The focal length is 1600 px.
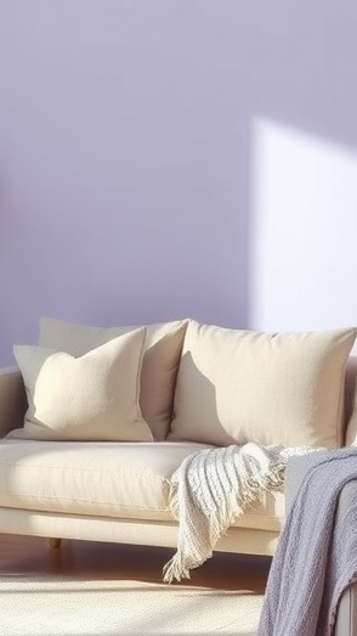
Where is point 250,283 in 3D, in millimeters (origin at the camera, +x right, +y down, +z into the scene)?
(256, -121, 5675)

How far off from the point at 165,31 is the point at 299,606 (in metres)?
2.87

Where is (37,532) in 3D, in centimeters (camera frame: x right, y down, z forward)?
(-45, 68, 512)

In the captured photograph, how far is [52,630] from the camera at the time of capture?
456 cm

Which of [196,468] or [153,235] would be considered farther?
[153,235]

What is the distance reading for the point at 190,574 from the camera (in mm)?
5278

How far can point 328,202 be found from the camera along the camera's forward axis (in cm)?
554

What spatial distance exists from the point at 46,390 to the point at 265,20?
151 cm

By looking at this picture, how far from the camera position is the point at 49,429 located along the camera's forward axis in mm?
5326

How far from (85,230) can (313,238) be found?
872mm

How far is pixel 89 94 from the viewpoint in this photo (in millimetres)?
5855

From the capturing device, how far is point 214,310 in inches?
226

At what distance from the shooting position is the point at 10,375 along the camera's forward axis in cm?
557

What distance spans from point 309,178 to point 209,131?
411 mm

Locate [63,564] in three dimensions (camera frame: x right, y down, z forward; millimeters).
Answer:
(-395, 847, 5549)

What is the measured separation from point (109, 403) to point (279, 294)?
0.78m

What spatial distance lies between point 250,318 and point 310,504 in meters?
2.19

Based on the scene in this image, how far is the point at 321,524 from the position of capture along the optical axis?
3.37 meters

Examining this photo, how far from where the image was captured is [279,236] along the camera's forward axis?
5.62 meters

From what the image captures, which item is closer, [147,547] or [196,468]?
[196,468]
